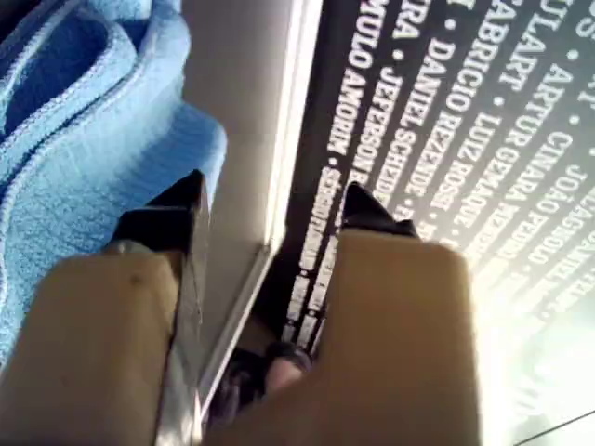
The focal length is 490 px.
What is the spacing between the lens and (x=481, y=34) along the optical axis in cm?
53.0

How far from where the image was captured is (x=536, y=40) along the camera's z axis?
20.22 inches

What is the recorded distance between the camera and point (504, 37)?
1.716 ft

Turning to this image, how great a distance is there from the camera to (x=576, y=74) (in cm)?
52.6

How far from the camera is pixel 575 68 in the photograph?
0.522 m

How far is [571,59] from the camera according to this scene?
51.6 cm

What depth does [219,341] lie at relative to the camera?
2.484 ft
